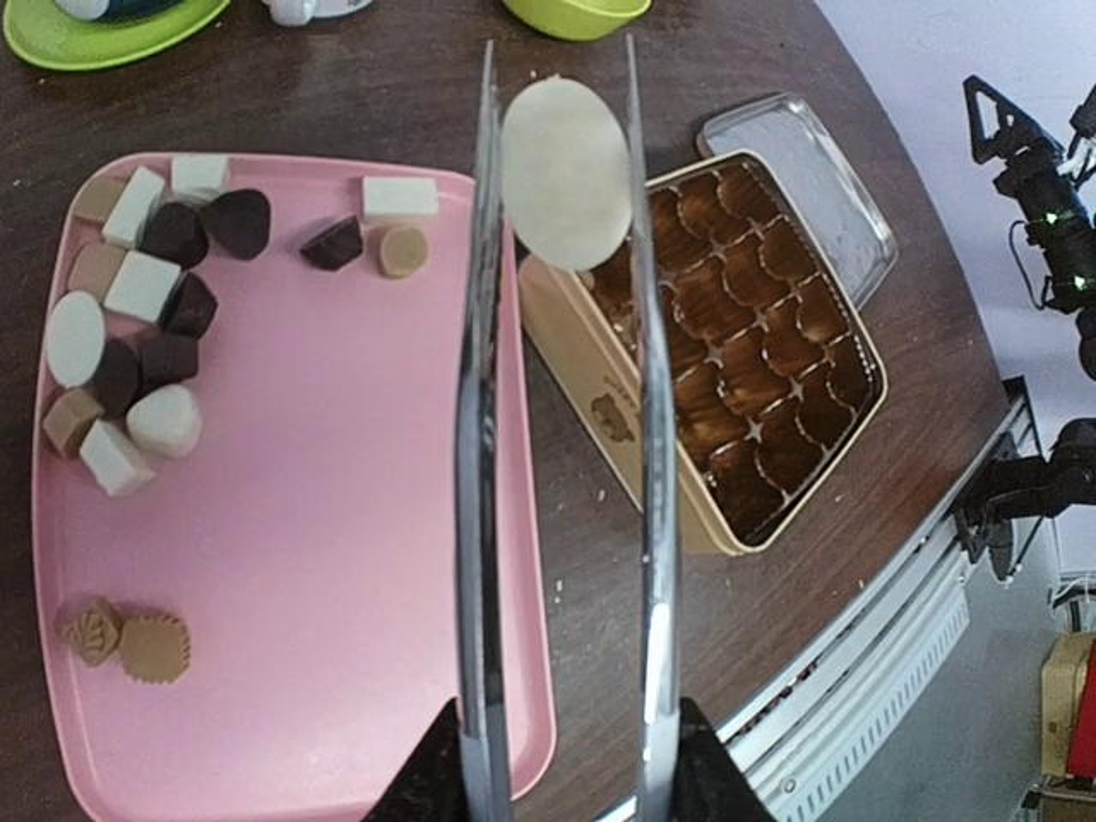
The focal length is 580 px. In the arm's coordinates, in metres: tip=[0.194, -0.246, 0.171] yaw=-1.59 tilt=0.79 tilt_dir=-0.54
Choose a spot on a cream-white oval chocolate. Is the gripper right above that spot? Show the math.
Cream-white oval chocolate: pixel (565, 172)
Spot straight below the gripper: (402, 629)
Error right in the picture ≈ -0.008 m (as if seen from straight overhead; perspective puts the point's pixel right of the landing spot)
Error up in the picture ≈ 0.100 m
Picture right, in the arm's axes = (cos(yaw), sin(yaw)) = (cos(-1.59), sin(-1.59)) = (-0.019, -1.000)
Picture up, in the arm's axes = (-sin(yaw), cos(yaw)) = (1.000, -0.019)
Move = error right × picture right + error up × picture up = -0.008 × (-0.019, -1.000) + 0.100 × (1.000, -0.019) = (0.100, 0.006) m
New position = tip + move = (0.194, -0.246) + (0.100, 0.006) = (0.294, -0.240) m
Length of the move = √(0.100² + 0.006²) = 0.100 m
Lined up (within 0.02 m)? 0.100 ≥ 0.02, so no
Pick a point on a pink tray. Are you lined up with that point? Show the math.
Pink tray: pixel (326, 565)
Spot straight below the gripper: (402, 629)
Error right in the picture ≈ -0.035 m
Error up in the picture ≈ 0.026 m
Picture right, in the arm's axes = (cos(yaw), sin(yaw)) = (cos(-1.59), sin(-1.59)) = (-0.019, -1.000)
Picture up, in the arm's axes = (-sin(yaw), cos(yaw)) = (1.000, -0.019)
Move = error right × picture right + error up × picture up = -0.035 × (-0.019, -1.000) + 0.026 × (1.000, -0.019) = (0.027, 0.035) m
New position = tip + move = (0.194, -0.246) + (0.027, 0.035) = (0.221, -0.211) m
Length of the move = √(0.027² + 0.035²) = 0.044 m
Lined up (within 0.02 m)? 0.044 ≥ 0.02, so no
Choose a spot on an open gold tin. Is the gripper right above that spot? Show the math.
Open gold tin: pixel (591, 410)
Spot straight below the gripper: (402, 629)
Error right in the picture ≈ 0.086 m
Error up in the picture ≈ 0.106 m
Picture right, in the arm's axes = (cos(yaw), sin(yaw)) = (cos(-1.59), sin(-1.59)) = (-0.019, -1.000)
Picture up, in the arm's axes = (-sin(yaw), cos(yaw)) = (1.000, -0.019)
Move = error right × picture right + error up × picture up = 0.086 × (-0.019, -1.000) + 0.106 × (1.000, -0.019) = (0.104, -0.088) m
New position = tip + move = (0.194, -0.246) + (0.104, -0.088) = (0.298, -0.334) m
Length of the move = √(0.104² + (-0.088)²) = 0.136 m
Lined up (within 0.02 m)? 0.136 ≥ 0.02, so no
